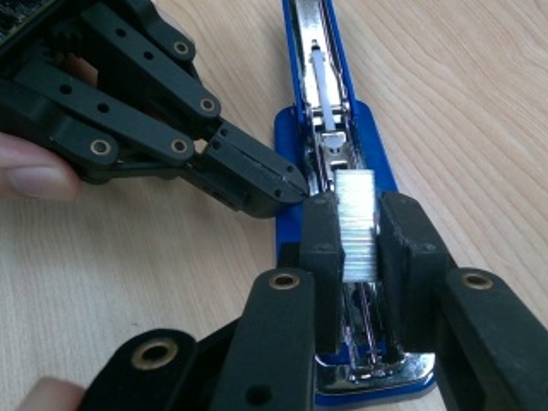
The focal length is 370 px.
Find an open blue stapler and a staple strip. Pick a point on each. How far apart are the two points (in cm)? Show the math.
Open blue stapler: pixel (329, 154), depth: about 14.5 cm
Staple strip: pixel (358, 225), depth: about 9.5 cm
Difference in the image plane: about 2.6 cm
Depth difference = 14.5 - 9.5 = 5.0 cm
Total distance = sqrt(difference in the image plane^2 + depth difference^2) = sqrt(2.6^2 + 5.0^2) = 5.6 cm
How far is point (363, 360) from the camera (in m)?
0.121
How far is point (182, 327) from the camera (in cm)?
14.4
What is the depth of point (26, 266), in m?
0.157
